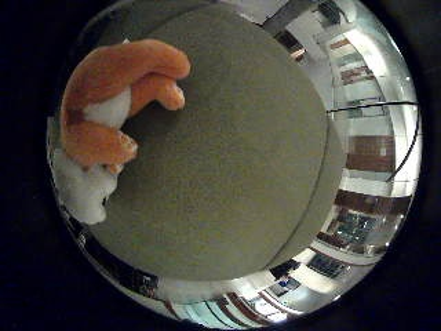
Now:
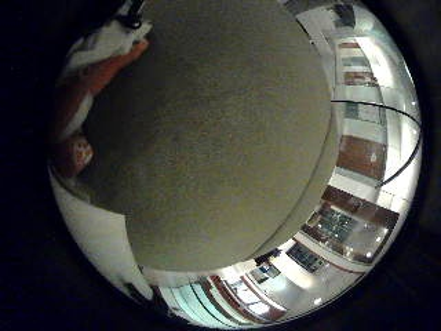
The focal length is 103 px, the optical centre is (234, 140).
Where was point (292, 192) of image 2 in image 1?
[299, 199]
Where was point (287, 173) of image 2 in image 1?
[291, 183]
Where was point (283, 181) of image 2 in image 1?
[288, 190]
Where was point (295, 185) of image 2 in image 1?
[301, 193]
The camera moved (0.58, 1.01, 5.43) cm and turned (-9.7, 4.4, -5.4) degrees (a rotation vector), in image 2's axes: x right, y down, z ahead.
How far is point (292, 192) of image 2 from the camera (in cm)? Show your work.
Same point in image 1: (299, 199)
Lens distortion: too large to triangulate
Estimated depth ≈ 20.9 cm
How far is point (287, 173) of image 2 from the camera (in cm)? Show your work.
Same point in image 1: (291, 183)
Lens distortion: too large to triangulate
Estimated depth ≈ 17.0 cm
